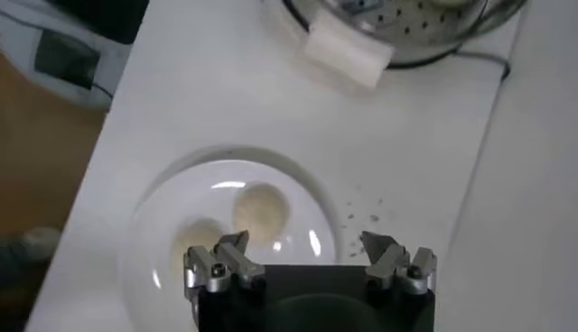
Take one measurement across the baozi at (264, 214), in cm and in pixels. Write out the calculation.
Actual size ≈ 8.6 cm
Endpoints: (237, 196), (284, 228)
Size in pixels = √((284 - 237)² + (228 - 196)²) = 57 px
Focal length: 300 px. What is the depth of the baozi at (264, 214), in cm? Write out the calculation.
Depth = focal length × actual size / size in pixels = 300 × 8.6 / 57 = 45.3 cm
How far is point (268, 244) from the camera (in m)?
0.449
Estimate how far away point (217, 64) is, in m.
0.443
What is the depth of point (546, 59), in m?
0.491
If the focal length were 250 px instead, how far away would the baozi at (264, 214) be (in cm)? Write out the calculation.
Depth = focal length × actual size / size in pixels = 250 × 8.6 / 57 = 37.7 cm
